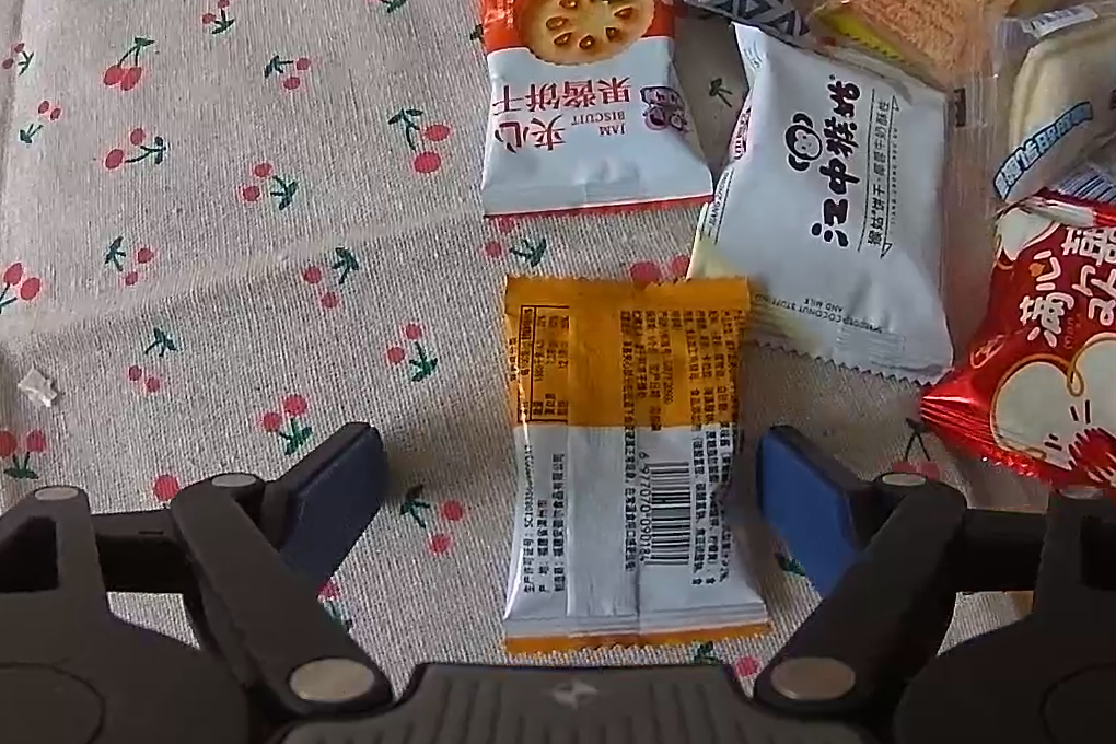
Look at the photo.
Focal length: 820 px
Operator: Please work out how wide the orange-and-white packet at (x=623, y=375) is. Tell me briefly.
Robot: About 0.041m across.
Operator: I want the one farther from the camera, the cherry-print cloth at (x=94, y=113) or the red packet at (x=1043, y=395). Answer in a sentence.
Robot: That would be the cherry-print cloth.
Operator: How far is the orange-and-white packet at (x=623, y=375) from the red packet at (x=1043, y=395)? Tell me briefly.
Robot: 0.088m or so.
